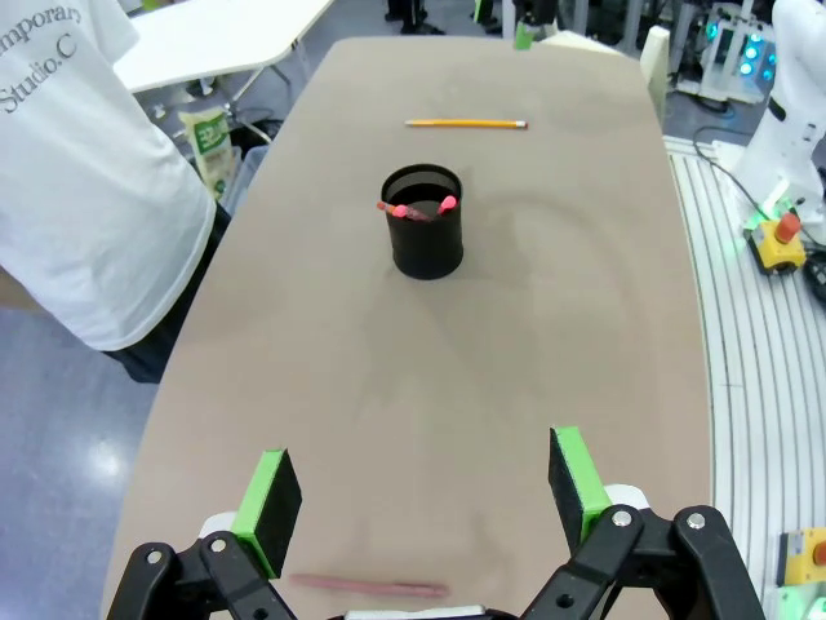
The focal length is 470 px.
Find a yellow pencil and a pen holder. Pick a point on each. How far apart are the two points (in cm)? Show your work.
Yellow pencil: at (417, 122), depth ≈ 66.1 cm
Pen holder: at (429, 251), depth ≈ 47.7 cm
Offset in the image plane ≈ 22.6 cm
Depth offset = 66.1 − 47.7 = 18.4 cm
Straight-line distance = √(offset in the image plane² + depth offset²) = √(22.6² + 18.4²) = 29.1 cm
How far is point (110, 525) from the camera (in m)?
1.292
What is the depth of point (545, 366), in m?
0.462
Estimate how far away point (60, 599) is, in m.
1.149
